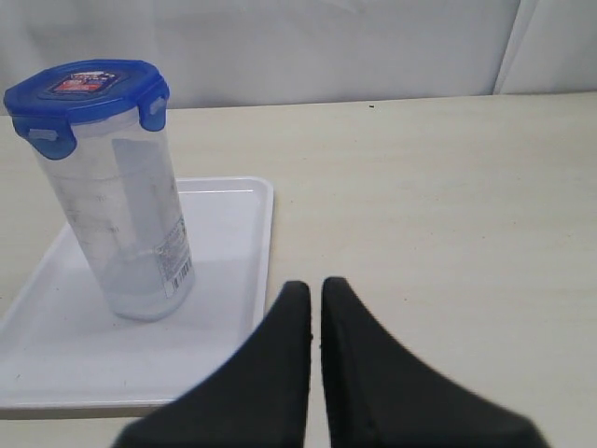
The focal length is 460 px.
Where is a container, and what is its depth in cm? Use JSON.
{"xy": [90, 116], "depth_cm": 23.8}
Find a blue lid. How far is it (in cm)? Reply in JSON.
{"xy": [79, 92], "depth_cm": 25.0}
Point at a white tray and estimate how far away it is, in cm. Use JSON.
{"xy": [71, 355], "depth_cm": 33.3}
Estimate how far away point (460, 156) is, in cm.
54.2
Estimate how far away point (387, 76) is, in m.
0.653
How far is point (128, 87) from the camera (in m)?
0.254
